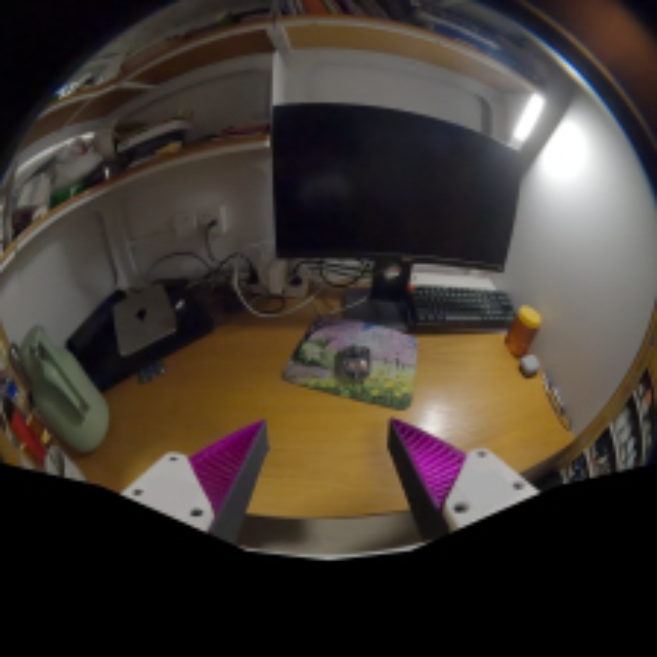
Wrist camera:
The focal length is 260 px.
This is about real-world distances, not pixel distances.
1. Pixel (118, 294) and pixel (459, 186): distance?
Pixel (459, 186) lies at a distance from pixel (118, 294) of about 38.3 in.
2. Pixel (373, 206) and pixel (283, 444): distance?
Pixel (283, 444) lies at a distance from pixel (373, 206) of about 18.4 in.
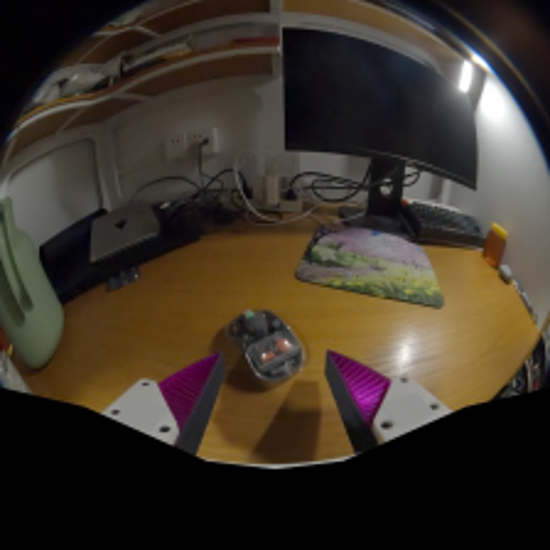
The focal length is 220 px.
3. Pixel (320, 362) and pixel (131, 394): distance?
Pixel (131, 394) lies at a distance from pixel (320, 362) of about 7.4 in.
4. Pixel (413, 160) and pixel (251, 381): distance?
Pixel (251, 381) lies at a distance from pixel (413, 160) of about 20.3 in.
